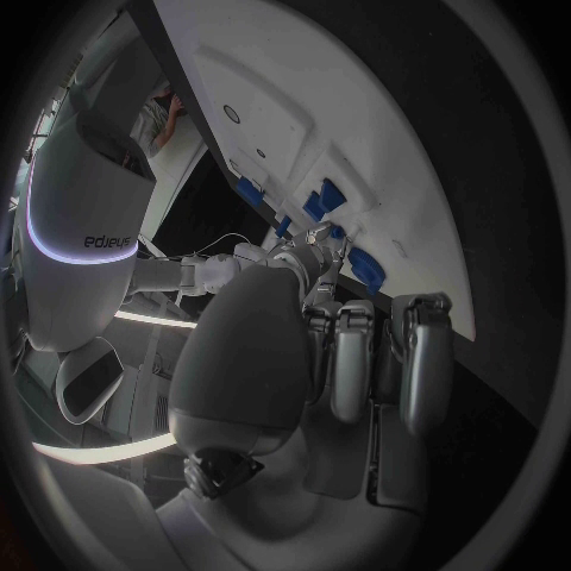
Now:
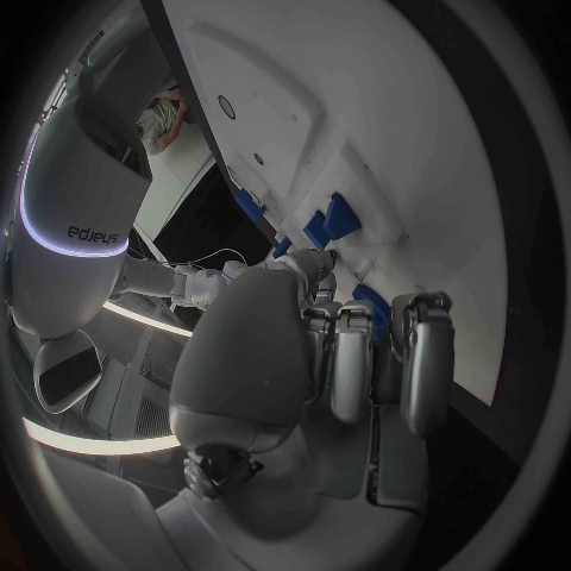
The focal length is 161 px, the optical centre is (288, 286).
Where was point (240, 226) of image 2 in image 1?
[236, 211]
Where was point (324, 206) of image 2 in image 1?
[317, 187]
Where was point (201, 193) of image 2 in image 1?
[194, 185]
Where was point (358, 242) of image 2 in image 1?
[346, 212]
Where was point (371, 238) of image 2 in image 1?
[354, 208]
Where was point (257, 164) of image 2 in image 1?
[259, 157]
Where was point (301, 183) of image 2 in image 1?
[298, 171]
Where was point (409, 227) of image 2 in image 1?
[380, 198]
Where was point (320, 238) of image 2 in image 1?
[317, 212]
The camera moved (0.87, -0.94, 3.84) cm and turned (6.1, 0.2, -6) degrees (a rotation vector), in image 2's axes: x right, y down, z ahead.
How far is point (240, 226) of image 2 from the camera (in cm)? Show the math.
Match in image 1: (236, 211)
Lens distortion: too large to triangulate
Depth by eye ≈ 144.8 cm
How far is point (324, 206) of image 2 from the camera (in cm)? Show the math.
Match in image 1: (317, 187)
Lens distortion: too large to triangulate
Depth by eye ≈ 11.4 cm
